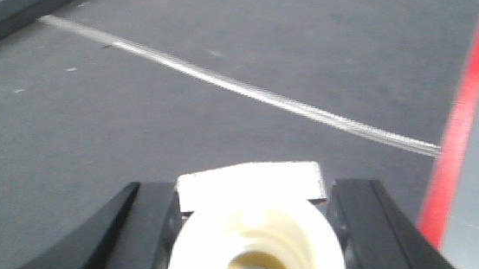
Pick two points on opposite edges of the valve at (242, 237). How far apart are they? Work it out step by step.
Real size ≈ 4.2 cm
Edges: (177, 237), (337, 237)
Apparent size = 337 - 177 = 160 px
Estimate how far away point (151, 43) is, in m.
0.872
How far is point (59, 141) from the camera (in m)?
0.682
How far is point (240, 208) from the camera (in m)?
0.178
